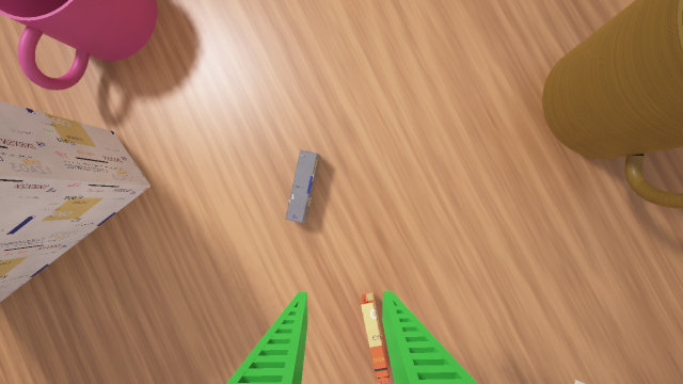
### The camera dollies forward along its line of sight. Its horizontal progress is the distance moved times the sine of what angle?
approximately 5 deg

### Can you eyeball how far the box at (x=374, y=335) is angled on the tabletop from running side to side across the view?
approximately 78 deg

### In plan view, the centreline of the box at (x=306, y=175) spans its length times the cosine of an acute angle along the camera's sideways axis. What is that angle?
approximately 78 deg

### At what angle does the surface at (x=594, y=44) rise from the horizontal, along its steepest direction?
approximately 89 deg

